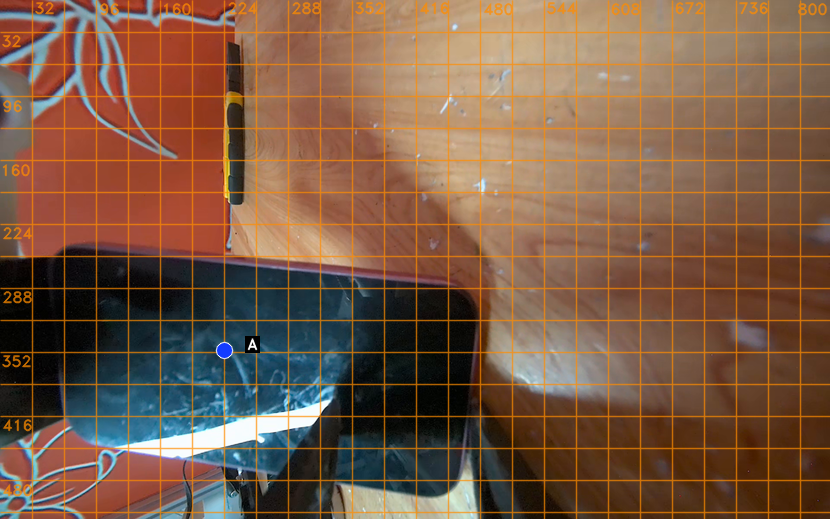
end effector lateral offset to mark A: left 0.063 m
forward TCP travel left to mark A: 0.016 m
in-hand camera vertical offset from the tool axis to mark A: up 0.012 m
